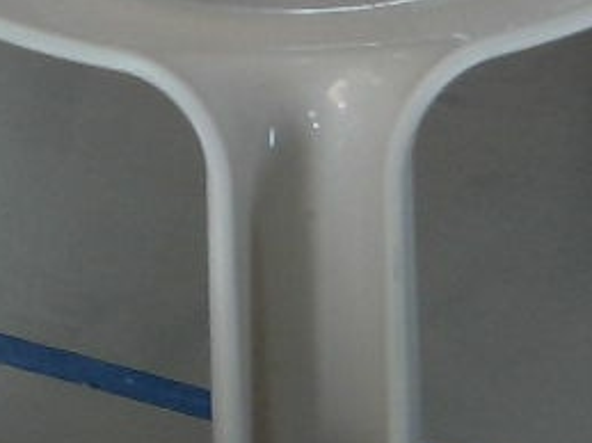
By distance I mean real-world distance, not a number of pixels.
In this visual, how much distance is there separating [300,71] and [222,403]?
0.051 metres

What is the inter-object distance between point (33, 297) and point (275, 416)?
20.3 cm

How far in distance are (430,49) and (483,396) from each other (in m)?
0.217

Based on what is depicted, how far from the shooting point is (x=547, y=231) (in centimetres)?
34.5

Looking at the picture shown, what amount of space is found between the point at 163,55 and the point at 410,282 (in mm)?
49

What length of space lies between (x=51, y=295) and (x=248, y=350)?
20.0cm

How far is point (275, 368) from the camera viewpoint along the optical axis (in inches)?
6.12

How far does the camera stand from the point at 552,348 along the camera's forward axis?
13.87 inches

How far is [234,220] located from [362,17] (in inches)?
2.08

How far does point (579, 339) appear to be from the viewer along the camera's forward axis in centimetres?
35.2

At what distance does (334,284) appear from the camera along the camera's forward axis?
15.6 cm

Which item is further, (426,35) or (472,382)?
(472,382)

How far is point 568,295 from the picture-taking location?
0.349 metres

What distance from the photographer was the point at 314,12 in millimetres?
203

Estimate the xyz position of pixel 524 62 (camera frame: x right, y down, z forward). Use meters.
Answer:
(0.071, -0.050, 0.335)

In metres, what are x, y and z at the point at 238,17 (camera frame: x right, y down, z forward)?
(-0.010, -0.037, 0.191)

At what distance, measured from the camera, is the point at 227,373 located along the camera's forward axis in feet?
0.498

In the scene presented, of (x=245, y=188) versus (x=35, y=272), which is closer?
(x=245, y=188)

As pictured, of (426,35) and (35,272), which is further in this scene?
(35,272)

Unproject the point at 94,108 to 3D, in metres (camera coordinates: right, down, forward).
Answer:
(-0.063, -0.036, 0.331)

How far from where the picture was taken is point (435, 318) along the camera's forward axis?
0.349 meters
